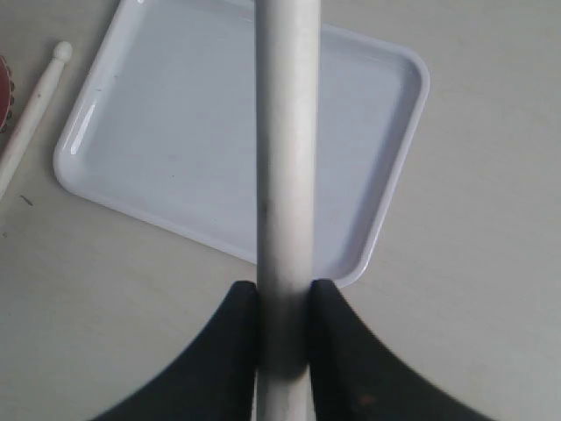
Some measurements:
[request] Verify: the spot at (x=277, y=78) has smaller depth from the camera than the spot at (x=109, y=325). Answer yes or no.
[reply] yes
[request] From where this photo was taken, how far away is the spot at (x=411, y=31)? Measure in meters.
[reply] 0.34 metres
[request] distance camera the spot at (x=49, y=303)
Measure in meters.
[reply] 0.34 metres
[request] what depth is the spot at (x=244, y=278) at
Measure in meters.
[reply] 0.33 metres
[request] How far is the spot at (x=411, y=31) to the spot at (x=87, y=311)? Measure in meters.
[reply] 0.34 metres
